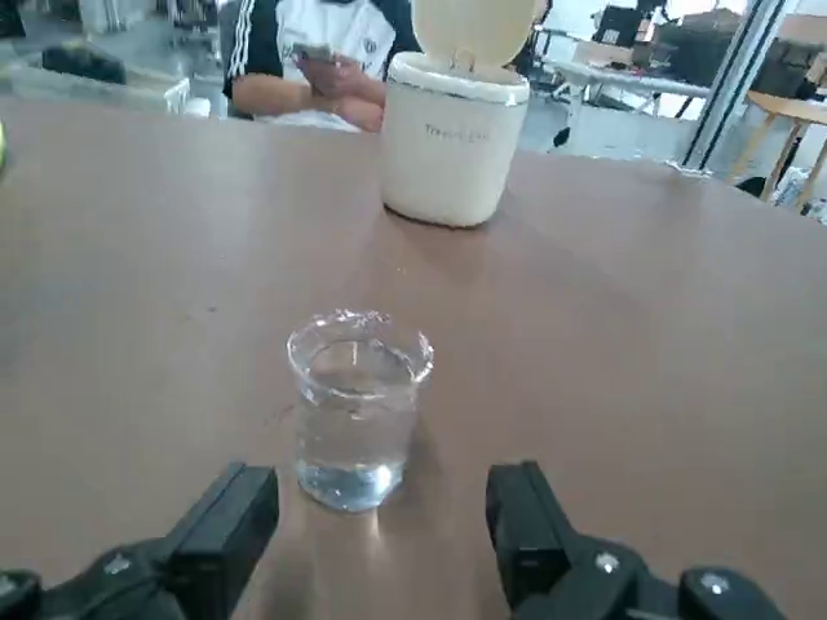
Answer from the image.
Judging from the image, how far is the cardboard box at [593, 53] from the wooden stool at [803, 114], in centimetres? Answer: 92.3 centimetres.
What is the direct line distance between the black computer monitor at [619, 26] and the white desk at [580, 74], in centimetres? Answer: 35.6 centimetres.
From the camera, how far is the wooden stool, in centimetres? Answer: 211.3 centimetres.
